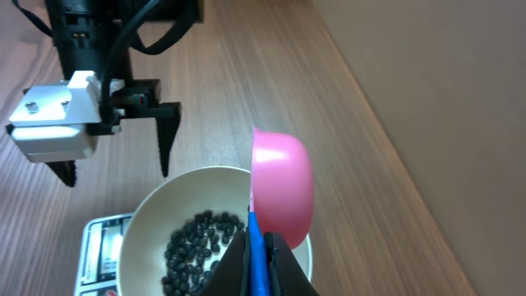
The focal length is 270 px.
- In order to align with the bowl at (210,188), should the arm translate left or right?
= left
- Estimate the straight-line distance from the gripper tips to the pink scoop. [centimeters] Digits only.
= 3.6
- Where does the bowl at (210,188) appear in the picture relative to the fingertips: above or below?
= above
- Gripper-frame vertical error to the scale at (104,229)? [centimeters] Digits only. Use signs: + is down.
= 14.4
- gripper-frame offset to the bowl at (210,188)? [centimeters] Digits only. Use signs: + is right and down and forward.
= (-5.6, 9.4, 17.9)
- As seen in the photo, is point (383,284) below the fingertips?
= yes
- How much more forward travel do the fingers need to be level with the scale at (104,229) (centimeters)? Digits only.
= 16.8
